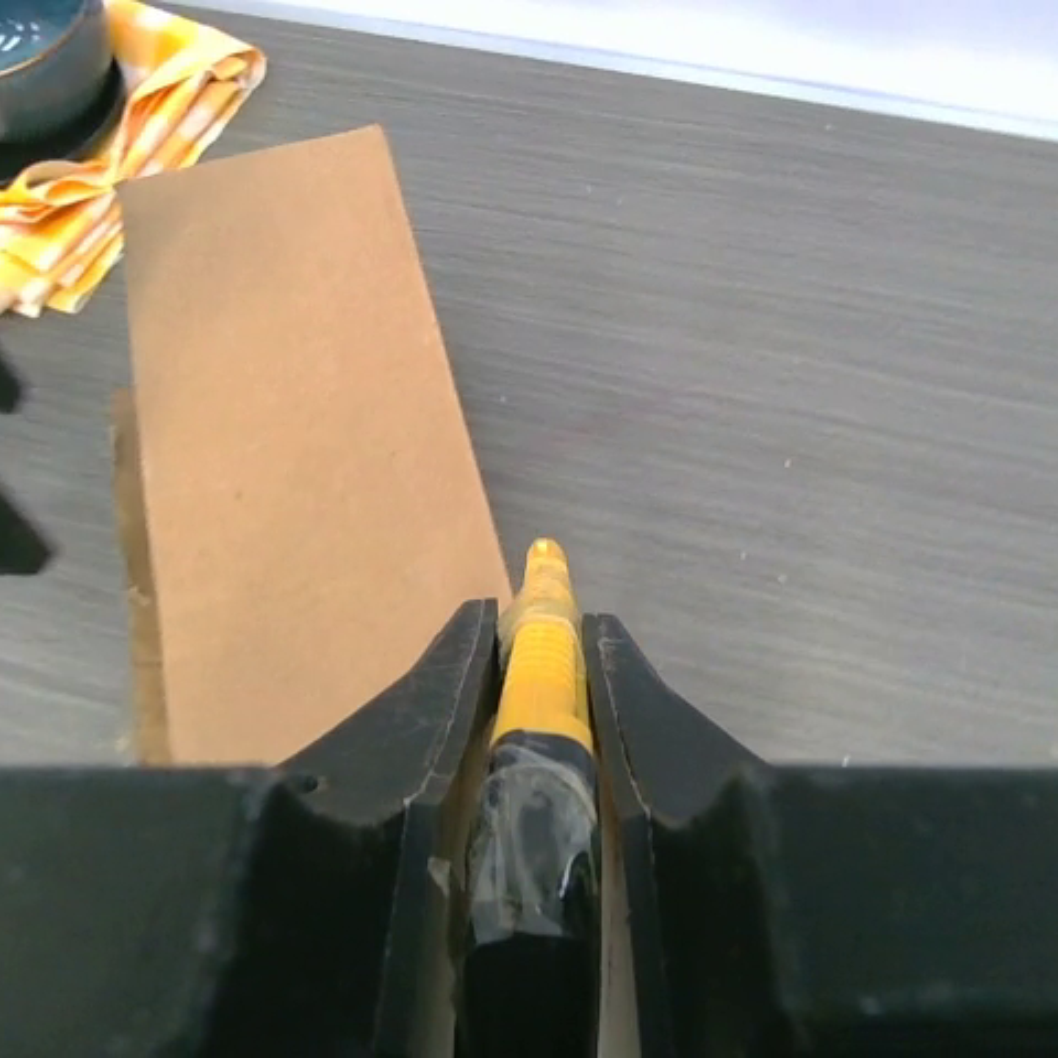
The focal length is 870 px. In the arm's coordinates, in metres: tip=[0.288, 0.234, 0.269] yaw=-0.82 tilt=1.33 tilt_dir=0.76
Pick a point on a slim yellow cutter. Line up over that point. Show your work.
Slim yellow cutter: at (545, 591)
Where the gripper would land: (538, 632)
Offset right in the picture ≈ 0.002 m
Offset up in the picture ≈ 0.002 m
Picture right, in the arm's axes = (cos(yaw), sin(yaw)) = (cos(-0.82), sin(-0.82)) = (0.682, -0.731)
Picture up, in the arm's axes = (-sin(yaw), cos(yaw)) = (0.731, 0.682)
Move = offset right * picture right + offset up * picture up = 0.002 * (0.682, -0.731) + 0.002 * (0.731, 0.682) = (0.003, 0.000) m
Target = tip + move = (0.288, 0.234) + (0.003, 0.000) = (0.291, 0.234) m
Distance to move = sqrt(0.003^2 + 0.000^2) = 0.003 m
Already lined up (within 0.02 m)? 0.003 < 0.02, so yes
